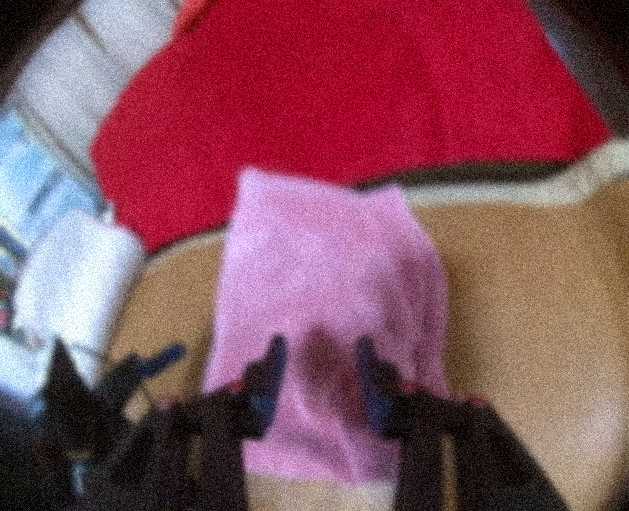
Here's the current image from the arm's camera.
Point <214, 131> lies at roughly 34.4 centimeters from the camera.
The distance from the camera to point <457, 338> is 17.9 centimeters.
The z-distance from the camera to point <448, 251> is 22.6 centimeters.
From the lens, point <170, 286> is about 38.5 centimeters away.
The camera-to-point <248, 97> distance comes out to 29.7 centimeters.
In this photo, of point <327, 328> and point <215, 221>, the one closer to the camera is point <327, 328>.
